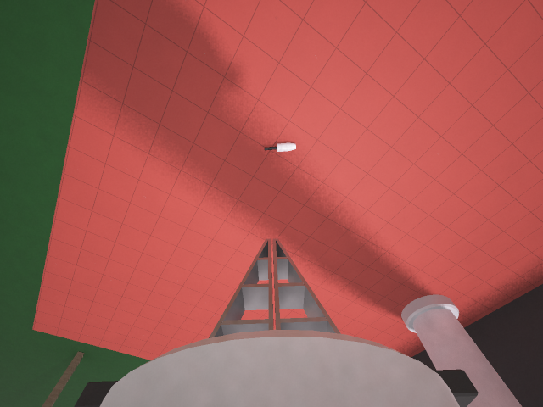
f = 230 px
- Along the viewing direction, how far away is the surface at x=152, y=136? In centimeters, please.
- About 25.6 centimeters from the camera.
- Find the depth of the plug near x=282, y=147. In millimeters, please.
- 256 millimeters, roughly.
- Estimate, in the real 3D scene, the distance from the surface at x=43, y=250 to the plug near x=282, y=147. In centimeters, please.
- Close to 176.3 centimeters.
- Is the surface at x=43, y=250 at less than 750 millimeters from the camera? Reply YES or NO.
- NO.
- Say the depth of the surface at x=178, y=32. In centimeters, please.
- The surface at x=178, y=32 sits about 20.9 centimeters away.
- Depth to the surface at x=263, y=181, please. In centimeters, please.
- That's 28.6 centimeters.
